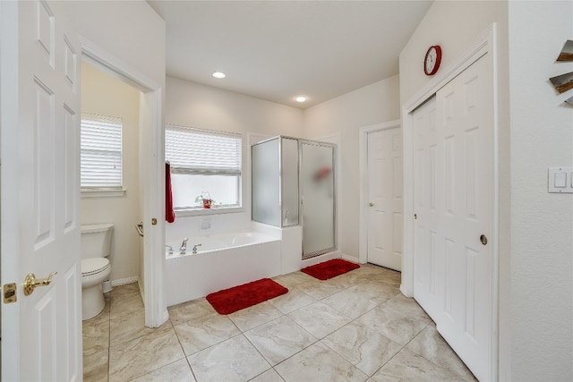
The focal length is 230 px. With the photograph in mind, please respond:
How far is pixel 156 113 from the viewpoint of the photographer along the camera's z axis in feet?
6.31

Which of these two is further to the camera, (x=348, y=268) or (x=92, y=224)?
(x=348, y=268)

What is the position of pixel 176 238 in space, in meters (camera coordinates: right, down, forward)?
(-1.43, 0.62, 3.03)

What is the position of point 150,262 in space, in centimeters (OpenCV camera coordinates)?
(-113, 60, 193)

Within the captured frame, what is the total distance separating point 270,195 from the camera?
3.36 meters

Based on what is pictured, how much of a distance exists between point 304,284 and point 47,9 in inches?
114

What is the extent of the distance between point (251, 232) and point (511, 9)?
3.31 metres

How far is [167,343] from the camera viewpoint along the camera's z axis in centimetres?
176

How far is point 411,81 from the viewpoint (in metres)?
2.29

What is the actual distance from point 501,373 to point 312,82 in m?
3.32

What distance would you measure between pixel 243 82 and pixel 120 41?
5.88 ft

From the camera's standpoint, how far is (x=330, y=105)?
3922mm

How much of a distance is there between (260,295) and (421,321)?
152 centimetres

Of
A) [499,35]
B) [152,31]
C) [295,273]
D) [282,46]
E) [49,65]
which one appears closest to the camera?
[49,65]

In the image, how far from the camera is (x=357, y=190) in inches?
140

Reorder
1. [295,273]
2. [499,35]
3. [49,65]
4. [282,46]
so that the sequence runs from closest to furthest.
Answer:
[49,65]
[499,35]
[282,46]
[295,273]

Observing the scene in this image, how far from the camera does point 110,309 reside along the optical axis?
7.31 ft

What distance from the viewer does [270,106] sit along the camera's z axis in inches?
155

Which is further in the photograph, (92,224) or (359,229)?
(359,229)

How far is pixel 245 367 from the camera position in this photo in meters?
1.53

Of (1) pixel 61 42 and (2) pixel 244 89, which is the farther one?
(2) pixel 244 89

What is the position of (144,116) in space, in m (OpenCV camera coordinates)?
(-1.21, -0.64, 1.99)

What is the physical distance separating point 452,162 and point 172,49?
283 centimetres
